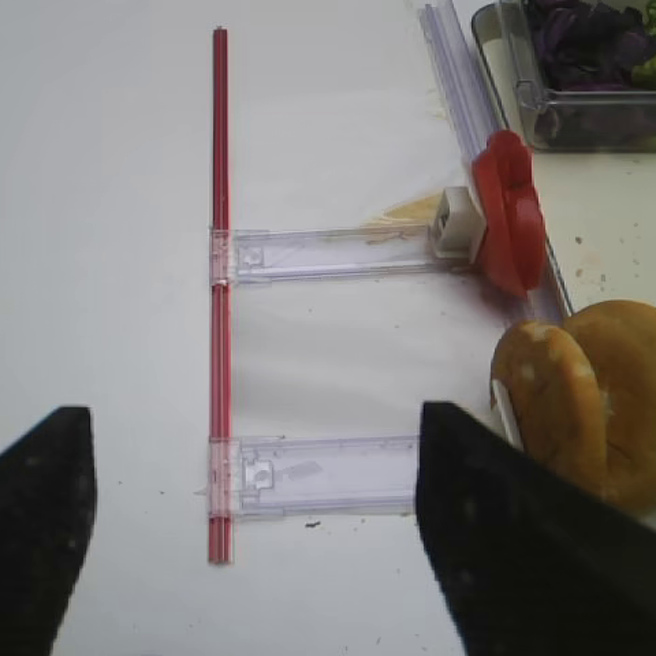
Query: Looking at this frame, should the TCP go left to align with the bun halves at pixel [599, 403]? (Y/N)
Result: N
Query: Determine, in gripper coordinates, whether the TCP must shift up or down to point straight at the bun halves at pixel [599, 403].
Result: down
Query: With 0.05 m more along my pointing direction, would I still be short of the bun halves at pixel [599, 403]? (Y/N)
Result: Y
